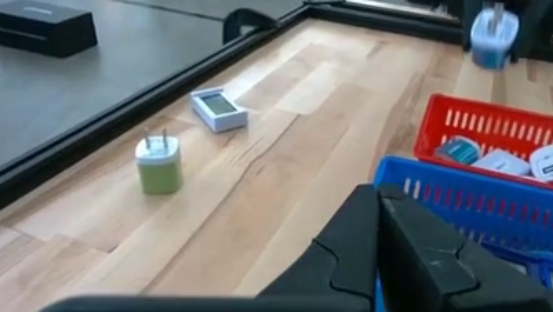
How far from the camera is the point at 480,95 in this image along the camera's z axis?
512mm

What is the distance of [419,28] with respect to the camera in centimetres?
68.4

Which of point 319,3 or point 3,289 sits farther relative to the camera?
point 319,3

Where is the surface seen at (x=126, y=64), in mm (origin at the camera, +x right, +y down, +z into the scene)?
(-837, -521, 2610)

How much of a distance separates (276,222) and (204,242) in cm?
5.1

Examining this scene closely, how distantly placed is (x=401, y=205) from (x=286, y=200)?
265 millimetres

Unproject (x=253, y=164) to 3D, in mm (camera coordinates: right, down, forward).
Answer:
(-19, 7, 390)

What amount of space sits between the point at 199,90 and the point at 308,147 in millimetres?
162

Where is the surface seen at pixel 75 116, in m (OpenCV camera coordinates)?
(-0.888, -0.180, 2.109)

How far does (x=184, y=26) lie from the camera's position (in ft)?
10.330

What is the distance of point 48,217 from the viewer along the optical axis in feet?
1.107

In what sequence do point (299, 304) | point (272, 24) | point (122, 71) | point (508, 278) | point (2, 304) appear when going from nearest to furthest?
point (299, 304) < point (508, 278) < point (2, 304) < point (272, 24) < point (122, 71)

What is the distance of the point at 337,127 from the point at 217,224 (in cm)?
17.1

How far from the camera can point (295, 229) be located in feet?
1.067

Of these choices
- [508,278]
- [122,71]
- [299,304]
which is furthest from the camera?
[122,71]

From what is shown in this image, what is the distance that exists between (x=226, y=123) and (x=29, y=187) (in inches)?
6.46

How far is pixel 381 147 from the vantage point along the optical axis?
1.360ft

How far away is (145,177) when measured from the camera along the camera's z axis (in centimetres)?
34.9

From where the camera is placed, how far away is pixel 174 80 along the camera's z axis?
49.4 cm

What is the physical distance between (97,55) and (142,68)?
12.84 inches

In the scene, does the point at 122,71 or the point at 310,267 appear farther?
the point at 122,71

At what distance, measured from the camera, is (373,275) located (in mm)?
63

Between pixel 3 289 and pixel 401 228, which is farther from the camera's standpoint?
pixel 3 289
